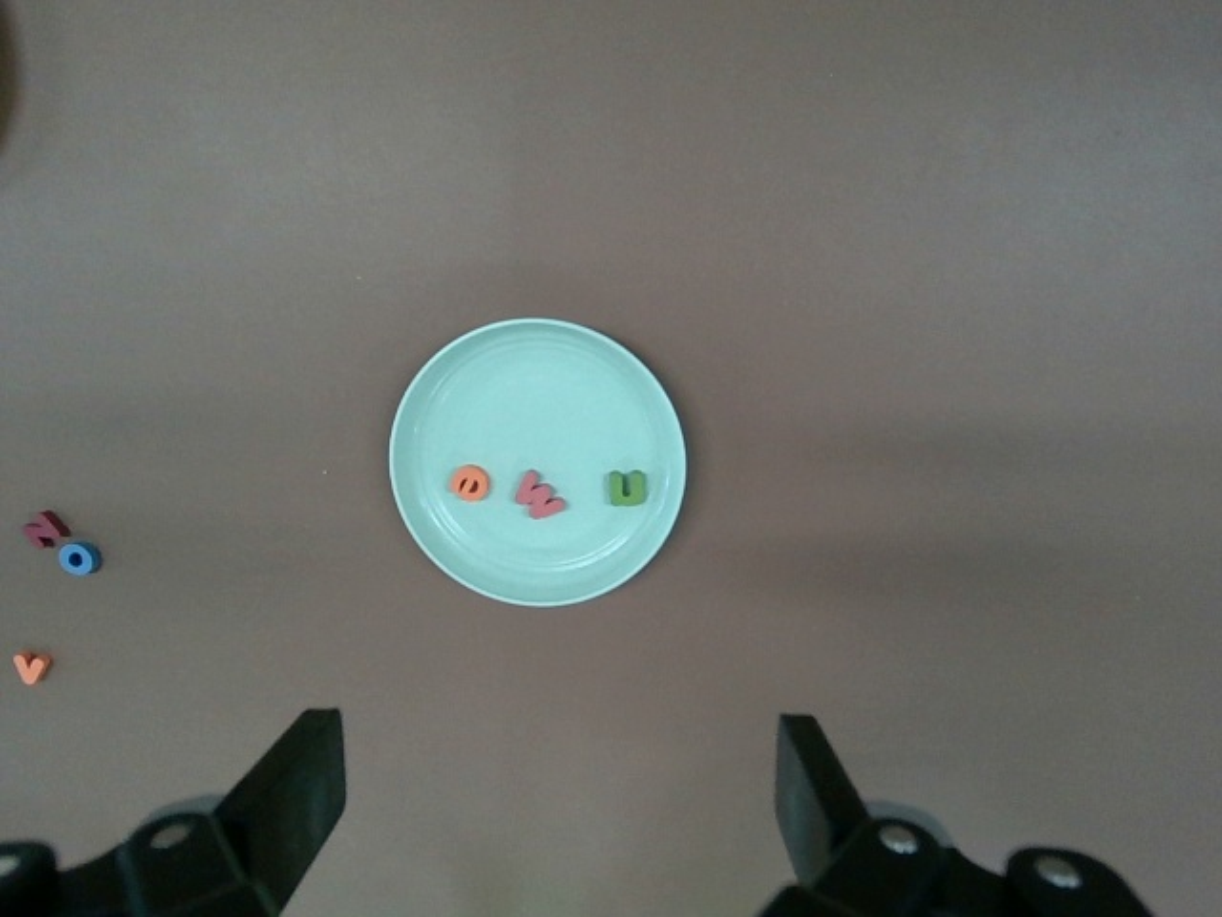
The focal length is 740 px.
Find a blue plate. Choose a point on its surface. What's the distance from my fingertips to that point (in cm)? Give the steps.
Where the fingertips would meet: pixel (567, 730), depth ≈ 16.4 cm
Blue plate: pixel (541, 396), depth ≈ 50.2 cm
Forward = object depth - fingertip depth = 50.2 - 16.4 = 33.8 cm
Right of the fingertips ≈ -4.0 cm
Down from the fingertips ≈ -10.4 cm
Distance = sqrt(forward^2 + right^2 + down^2) = sqrt(33.8^2 + (-4.0)^2 + (-10.4)^2) = 35.6 cm
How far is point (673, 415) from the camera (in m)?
0.486
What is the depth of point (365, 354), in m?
0.505
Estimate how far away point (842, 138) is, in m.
0.460
